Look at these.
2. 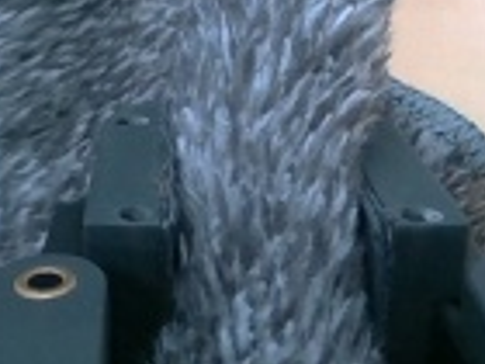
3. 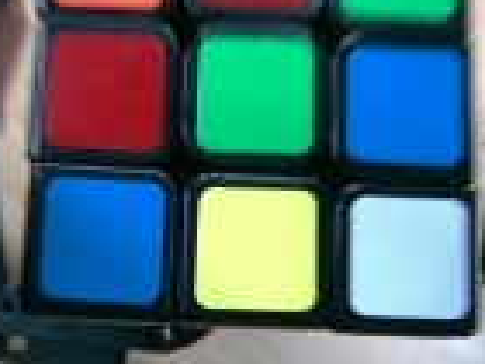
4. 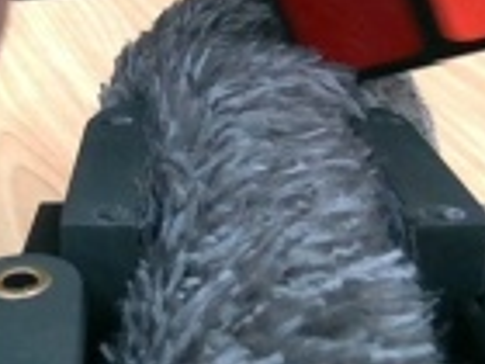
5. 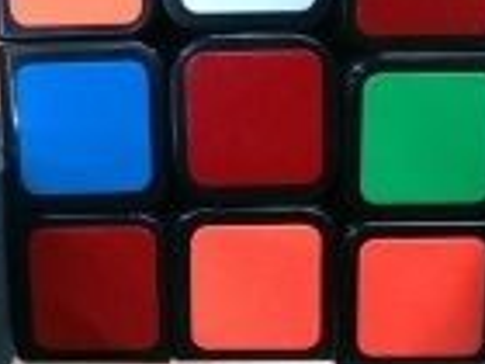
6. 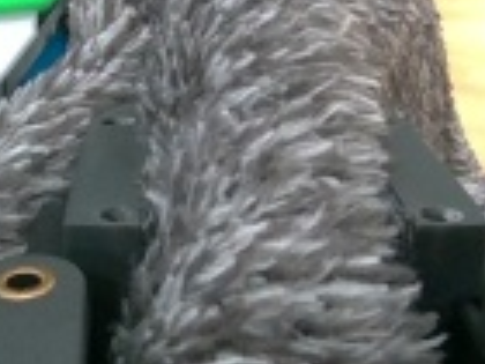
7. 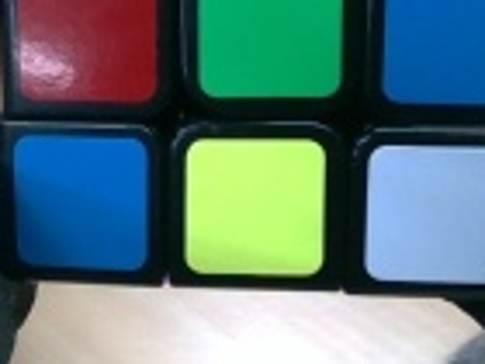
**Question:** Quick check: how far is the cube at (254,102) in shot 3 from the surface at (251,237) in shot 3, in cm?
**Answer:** ~2.0 cm

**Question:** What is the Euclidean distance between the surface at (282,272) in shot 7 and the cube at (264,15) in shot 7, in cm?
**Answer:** ~2.8 cm

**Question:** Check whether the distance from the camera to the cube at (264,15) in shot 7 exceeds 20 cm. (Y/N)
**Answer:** N

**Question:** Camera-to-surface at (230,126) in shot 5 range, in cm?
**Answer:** ~8.1 cm

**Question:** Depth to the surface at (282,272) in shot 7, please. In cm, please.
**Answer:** ~8.4 cm

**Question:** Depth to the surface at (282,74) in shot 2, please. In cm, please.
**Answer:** ~8.5 cm

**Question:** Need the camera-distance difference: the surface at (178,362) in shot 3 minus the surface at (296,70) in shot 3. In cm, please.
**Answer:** ~10.7 cm

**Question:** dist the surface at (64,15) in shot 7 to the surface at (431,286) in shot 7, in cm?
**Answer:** ~4.9 cm

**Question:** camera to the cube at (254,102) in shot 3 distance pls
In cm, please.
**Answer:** ~11.3 cm

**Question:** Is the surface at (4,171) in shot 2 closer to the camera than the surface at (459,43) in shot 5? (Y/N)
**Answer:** N

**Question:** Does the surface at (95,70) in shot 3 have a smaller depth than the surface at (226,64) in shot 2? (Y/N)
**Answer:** N

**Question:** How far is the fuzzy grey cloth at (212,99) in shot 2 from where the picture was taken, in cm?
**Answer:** ~8.7 cm

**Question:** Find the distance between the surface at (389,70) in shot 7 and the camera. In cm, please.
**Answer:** ~7.9 cm

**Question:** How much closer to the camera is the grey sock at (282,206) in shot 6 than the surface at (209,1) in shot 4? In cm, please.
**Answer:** 2.9 cm

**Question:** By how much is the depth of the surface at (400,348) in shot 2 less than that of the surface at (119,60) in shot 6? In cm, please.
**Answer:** 2.3 cm

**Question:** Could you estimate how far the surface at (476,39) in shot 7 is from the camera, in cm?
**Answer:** ~7.9 cm

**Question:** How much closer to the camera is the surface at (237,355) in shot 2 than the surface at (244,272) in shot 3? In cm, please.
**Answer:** 3.5 cm

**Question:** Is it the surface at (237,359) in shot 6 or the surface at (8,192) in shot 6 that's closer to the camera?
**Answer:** The surface at (237,359) in shot 6

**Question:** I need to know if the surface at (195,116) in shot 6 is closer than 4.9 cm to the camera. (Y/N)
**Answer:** N

